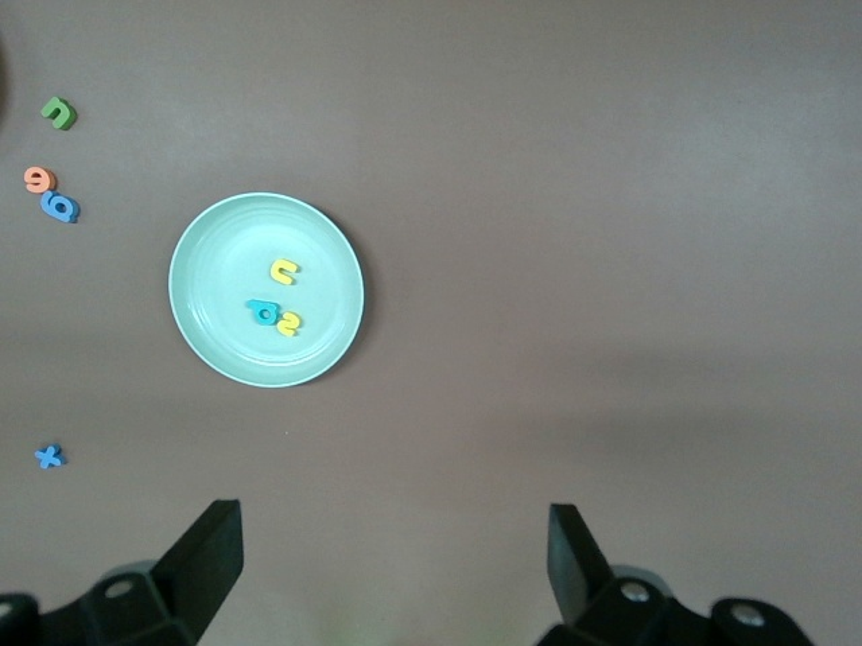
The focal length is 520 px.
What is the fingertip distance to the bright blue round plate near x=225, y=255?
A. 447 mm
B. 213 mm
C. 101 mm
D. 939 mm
A

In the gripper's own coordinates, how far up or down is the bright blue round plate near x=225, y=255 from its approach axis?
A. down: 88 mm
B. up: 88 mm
B

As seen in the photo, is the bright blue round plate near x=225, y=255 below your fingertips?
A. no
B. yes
A

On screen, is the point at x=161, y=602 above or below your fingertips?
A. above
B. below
B

